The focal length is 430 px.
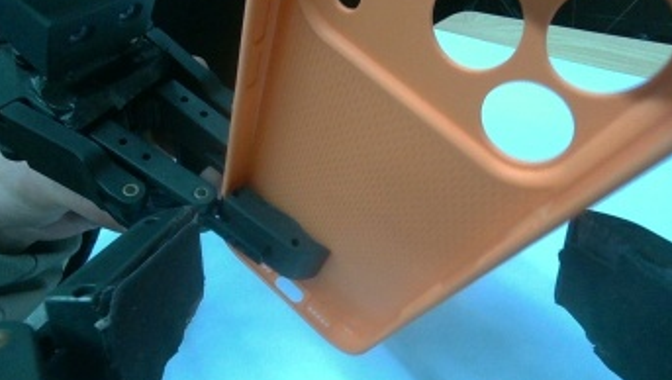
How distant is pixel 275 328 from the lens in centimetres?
28.9

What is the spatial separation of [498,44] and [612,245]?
499 mm

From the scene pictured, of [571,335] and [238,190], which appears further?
[571,335]

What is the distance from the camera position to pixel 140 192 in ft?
0.468

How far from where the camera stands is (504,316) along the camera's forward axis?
9.81 inches

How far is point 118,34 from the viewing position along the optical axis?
174 millimetres

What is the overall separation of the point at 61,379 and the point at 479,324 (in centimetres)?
23.3

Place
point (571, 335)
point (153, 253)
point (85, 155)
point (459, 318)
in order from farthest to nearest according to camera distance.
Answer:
point (459, 318)
point (571, 335)
point (85, 155)
point (153, 253)

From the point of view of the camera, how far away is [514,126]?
377mm

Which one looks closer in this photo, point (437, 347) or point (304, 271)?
point (304, 271)

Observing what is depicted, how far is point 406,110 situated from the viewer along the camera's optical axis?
112mm

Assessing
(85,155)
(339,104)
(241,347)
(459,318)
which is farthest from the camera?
(241,347)

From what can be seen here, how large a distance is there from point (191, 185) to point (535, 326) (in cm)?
20.3

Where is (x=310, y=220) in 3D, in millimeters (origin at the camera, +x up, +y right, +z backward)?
(-11, -9, -153)

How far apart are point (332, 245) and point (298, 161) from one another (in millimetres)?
33

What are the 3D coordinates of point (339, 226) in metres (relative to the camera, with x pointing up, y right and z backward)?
(-0.012, 0.001, -0.145)

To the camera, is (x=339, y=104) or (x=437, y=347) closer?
(x=339, y=104)

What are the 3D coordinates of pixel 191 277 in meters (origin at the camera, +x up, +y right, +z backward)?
(-0.018, -0.029, -0.085)

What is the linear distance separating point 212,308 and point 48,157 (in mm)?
199

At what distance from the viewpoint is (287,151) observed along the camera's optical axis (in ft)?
0.474

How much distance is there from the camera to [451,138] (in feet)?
0.357

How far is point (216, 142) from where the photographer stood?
0.176 metres

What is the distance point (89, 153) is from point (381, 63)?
0.330 feet
